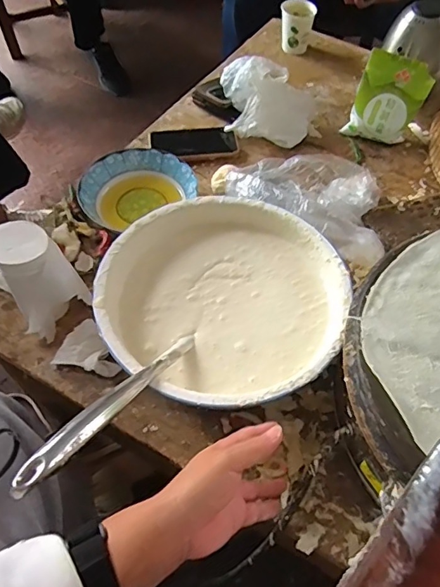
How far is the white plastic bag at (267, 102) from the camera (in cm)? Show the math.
Edges: (225, 97), (313, 97)
Actual size: about 15.4 cm
Size in the image = 313 - 225 = 88 px
Focal length: about 480 px
Distance = focal length * actual size / size in the image = 480 * 15.4 / 88 = 84.0 cm
